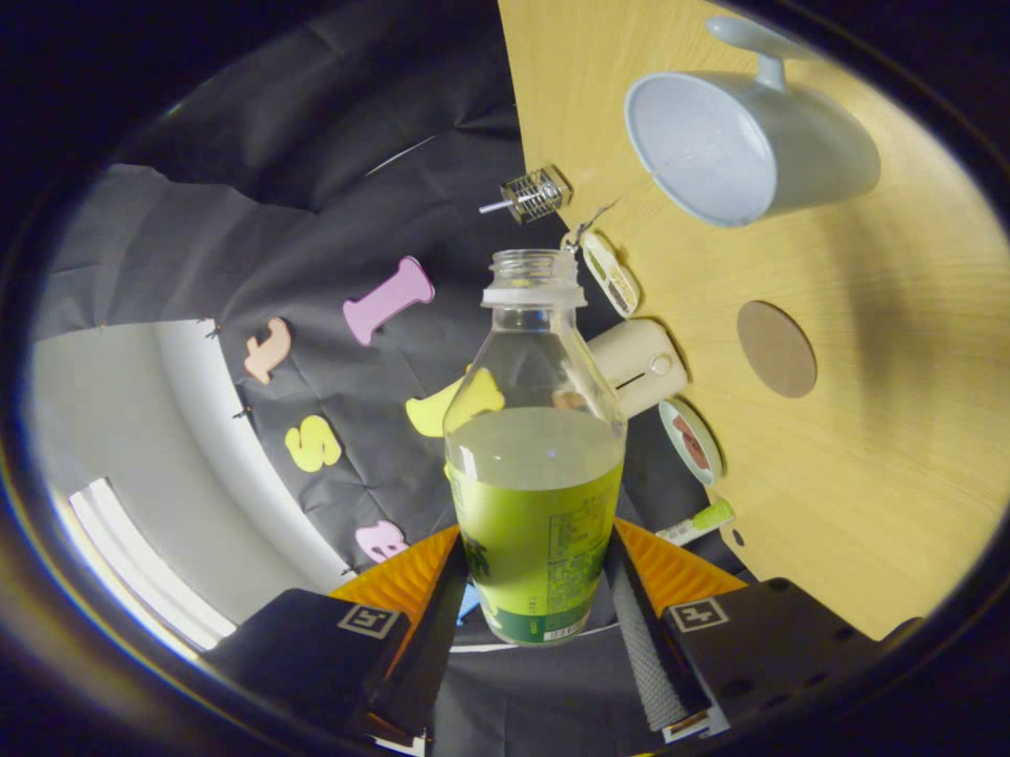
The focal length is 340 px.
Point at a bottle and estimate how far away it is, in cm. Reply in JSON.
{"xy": [536, 443], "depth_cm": 8.6}
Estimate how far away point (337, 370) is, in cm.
85.0
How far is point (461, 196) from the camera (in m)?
0.735
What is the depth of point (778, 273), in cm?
20.0
